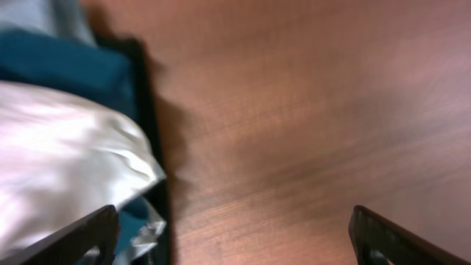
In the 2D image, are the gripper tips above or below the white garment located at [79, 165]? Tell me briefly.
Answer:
The gripper tips appear below the white garment located at [79, 165] in the 2D image.
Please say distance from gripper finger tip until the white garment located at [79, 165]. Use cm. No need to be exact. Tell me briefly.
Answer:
Close to 11 centimeters.
